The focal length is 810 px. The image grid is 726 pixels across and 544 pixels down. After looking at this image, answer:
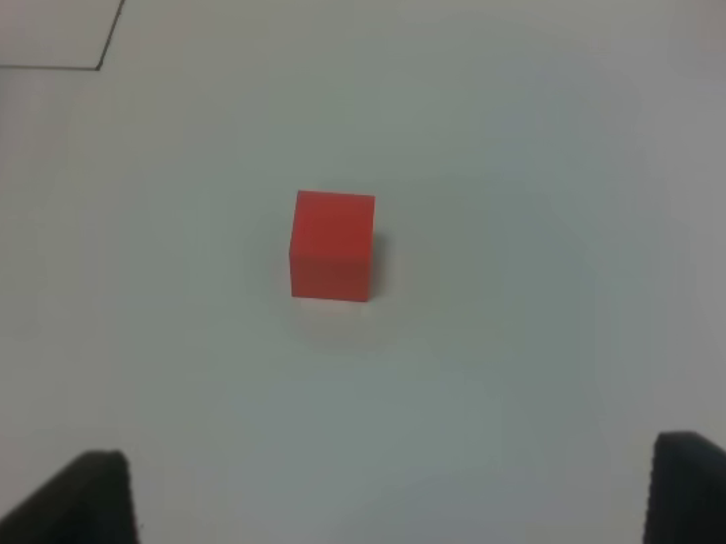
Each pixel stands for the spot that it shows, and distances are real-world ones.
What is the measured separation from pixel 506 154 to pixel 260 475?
9.55 inches

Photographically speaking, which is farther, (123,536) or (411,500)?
(411,500)

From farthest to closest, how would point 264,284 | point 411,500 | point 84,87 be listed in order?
point 84,87
point 264,284
point 411,500

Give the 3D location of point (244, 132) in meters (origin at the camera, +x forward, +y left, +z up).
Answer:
(0.490, 0.072, 0.084)

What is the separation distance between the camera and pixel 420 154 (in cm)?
48.4

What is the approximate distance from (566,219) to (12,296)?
29.6 centimetres

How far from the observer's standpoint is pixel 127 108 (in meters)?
0.499

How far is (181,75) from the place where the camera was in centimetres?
52.0

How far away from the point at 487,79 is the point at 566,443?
25.5cm

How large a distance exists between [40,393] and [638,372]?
0.929ft

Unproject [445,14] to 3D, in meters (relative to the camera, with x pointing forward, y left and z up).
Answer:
(0.570, -0.058, 0.179)

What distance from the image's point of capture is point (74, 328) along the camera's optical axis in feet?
1.318

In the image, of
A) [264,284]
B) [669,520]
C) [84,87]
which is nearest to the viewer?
[669,520]

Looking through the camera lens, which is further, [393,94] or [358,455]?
[393,94]

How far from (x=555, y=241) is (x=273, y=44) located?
0.765 feet

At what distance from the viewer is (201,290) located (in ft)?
1.371

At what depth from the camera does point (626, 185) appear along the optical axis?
1.553ft

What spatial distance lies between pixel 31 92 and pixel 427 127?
244 millimetres

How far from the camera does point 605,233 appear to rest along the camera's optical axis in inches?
17.75

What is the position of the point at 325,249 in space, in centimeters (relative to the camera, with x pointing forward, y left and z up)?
(39.3, 1.8, 1.1)

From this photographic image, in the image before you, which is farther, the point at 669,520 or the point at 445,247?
the point at 445,247

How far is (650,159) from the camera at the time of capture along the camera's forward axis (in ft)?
1.597

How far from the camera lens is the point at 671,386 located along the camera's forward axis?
1.288 feet
